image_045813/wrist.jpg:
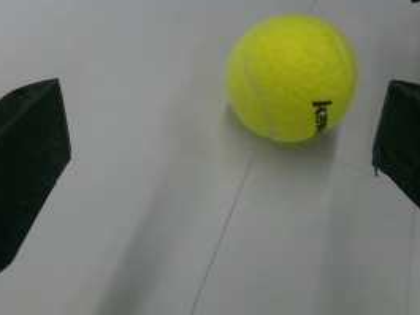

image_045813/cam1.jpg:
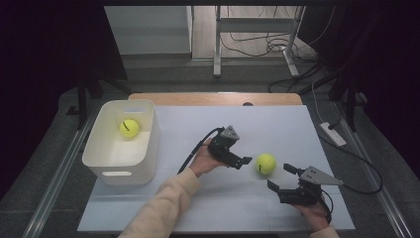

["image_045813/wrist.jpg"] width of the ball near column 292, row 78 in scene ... 0.064 metres.
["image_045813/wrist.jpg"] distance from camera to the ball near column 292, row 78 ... 0.153 metres.
